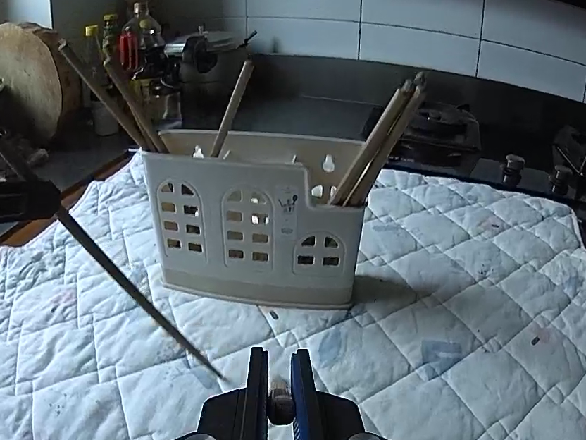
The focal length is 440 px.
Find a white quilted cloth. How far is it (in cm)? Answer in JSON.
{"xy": [479, 350], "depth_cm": 35.5}
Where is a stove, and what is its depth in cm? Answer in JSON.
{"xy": [582, 172], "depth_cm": 75.1}
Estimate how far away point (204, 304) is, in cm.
40.6
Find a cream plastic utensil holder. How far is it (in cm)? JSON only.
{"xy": [245, 226], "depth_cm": 37.0}
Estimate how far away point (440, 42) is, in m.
1.003
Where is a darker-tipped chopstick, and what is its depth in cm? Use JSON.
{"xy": [229, 118], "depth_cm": 30.9}
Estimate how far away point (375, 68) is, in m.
1.080
